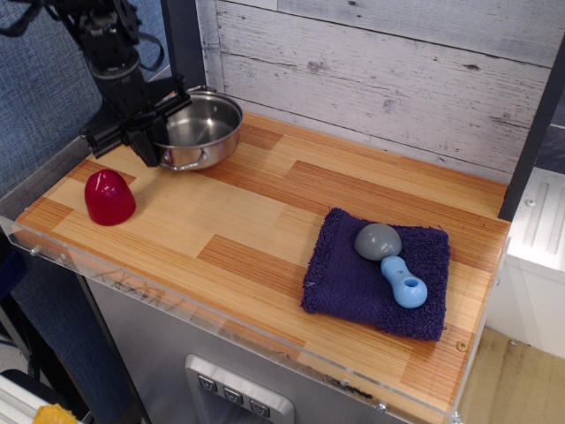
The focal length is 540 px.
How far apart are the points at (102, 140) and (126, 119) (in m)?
0.030
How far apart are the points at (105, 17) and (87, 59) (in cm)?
4.6
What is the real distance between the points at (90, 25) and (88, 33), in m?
0.009
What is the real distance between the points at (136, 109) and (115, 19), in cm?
7.9
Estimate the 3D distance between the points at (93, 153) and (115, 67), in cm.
8.1
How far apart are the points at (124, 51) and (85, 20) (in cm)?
3.5
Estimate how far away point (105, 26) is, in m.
0.395
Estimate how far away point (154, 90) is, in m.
0.469
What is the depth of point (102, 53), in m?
0.407
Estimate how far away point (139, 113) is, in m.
0.454
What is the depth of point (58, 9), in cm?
37.6
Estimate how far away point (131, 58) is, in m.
0.424
